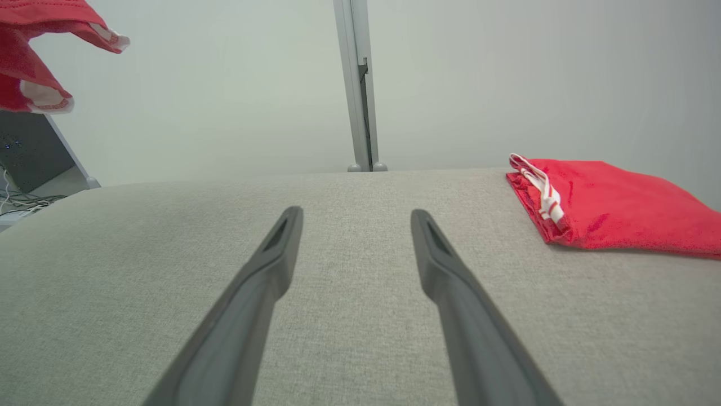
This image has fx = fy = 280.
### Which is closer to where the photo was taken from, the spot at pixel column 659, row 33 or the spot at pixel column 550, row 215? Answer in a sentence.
Checking the spot at pixel column 659, row 33 against the spot at pixel column 550, row 215, the one with less depth is the spot at pixel column 550, row 215.

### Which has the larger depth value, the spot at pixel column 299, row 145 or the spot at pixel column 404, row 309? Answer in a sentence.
Between the spot at pixel column 299, row 145 and the spot at pixel column 404, row 309, the one lying at greater depth is the spot at pixel column 299, row 145.

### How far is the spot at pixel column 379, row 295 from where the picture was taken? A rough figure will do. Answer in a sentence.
The distance between the lens and the spot at pixel column 379, row 295 is 24 centimeters.

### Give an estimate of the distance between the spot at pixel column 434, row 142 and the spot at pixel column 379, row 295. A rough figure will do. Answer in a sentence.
The distance of the spot at pixel column 434, row 142 from the spot at pixel column 379, row 295 is about 56 centimeters.

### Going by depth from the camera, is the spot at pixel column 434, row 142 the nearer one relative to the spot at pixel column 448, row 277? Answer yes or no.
no

